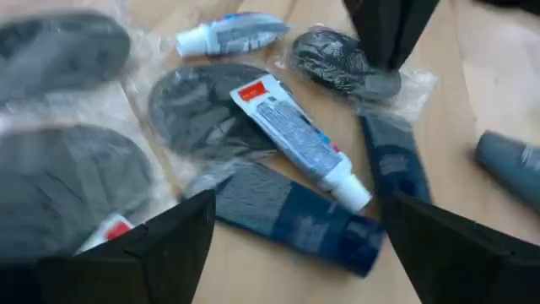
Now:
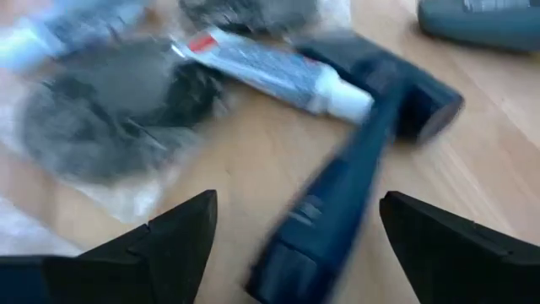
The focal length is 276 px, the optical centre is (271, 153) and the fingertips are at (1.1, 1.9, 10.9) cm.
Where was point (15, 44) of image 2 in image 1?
[194, 38]
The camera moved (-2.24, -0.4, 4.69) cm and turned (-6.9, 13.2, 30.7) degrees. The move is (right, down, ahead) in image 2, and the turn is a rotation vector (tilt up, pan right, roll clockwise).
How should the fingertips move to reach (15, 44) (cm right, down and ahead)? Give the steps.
Match in image 1: (194, 38)
Lens distortion: small
Without the rotation = (194, 38) rotated by (6.9, -13.2, -30.7) degrees = (46, 66)
Disparity in x = 46 - 15 = 31 px
Pixels from centre = 46 - 271 = -225 px
Depth = (focal length * move right - pixels from centre * move ahead) / disparity = (276 * (-2.24) - (-225) * 4.69) / 31 = (-618.24 - (-1055.25)) / 31 = 437.01 / 31 = 14.1 cm
Right of the camera = (x - centre x) * depth / focal length = (15 - 271) * 14.1 / 276 = -13.1 cm
Down from the camera = (y - centre y) * depth / focal length = (44 - 153) * 14.1 / 276 = -5.6 cm
Offset = (right, down, depth) - fingertips = (-13.1, -5.6, 14.1) - (1.1, 1.9, 10.9) = (-14.2, -7.5, 3.2) cm
Between the fingers? no
